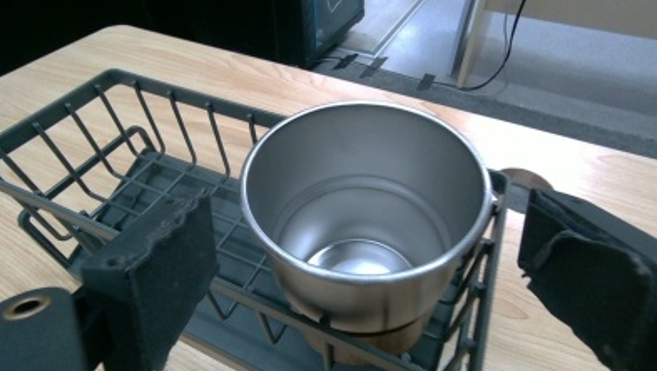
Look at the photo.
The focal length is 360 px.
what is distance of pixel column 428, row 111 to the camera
35.5 centimetres
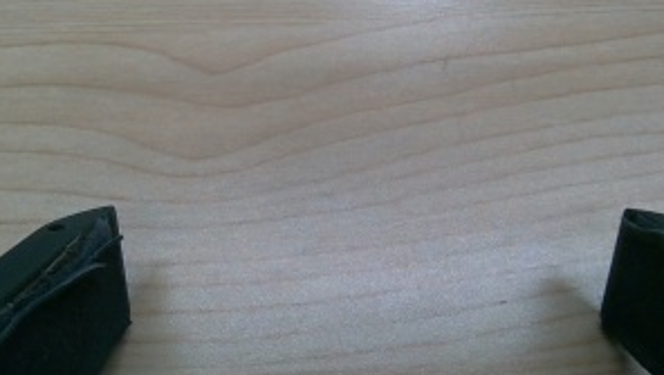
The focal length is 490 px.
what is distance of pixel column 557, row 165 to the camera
11.5 centimetres
